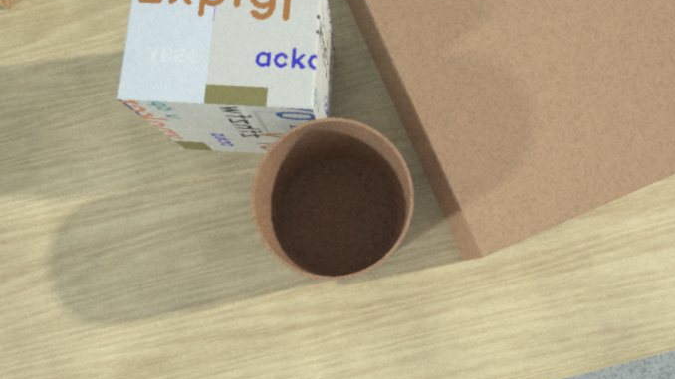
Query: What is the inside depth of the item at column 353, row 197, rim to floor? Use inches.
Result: 3
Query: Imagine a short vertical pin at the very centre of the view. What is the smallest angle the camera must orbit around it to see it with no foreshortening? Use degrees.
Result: 81
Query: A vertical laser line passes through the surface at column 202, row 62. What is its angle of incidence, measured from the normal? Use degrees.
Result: 0
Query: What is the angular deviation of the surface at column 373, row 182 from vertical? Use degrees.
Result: 90
